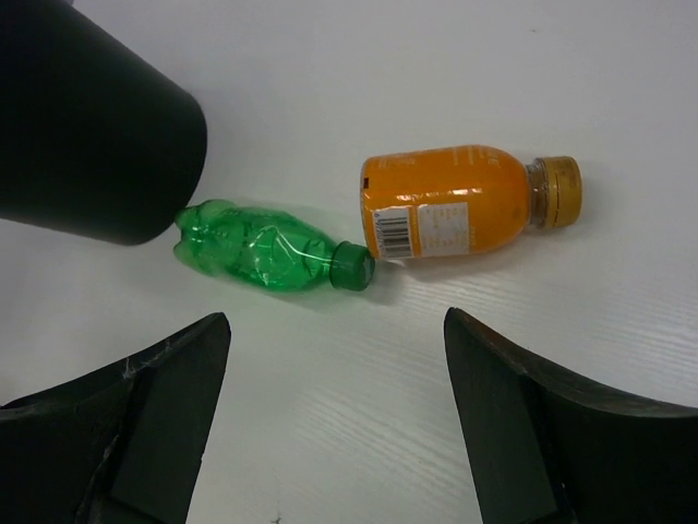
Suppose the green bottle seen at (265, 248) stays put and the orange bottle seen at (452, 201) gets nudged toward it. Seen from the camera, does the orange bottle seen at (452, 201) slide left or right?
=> left
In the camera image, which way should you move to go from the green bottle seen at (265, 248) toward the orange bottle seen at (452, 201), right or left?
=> right
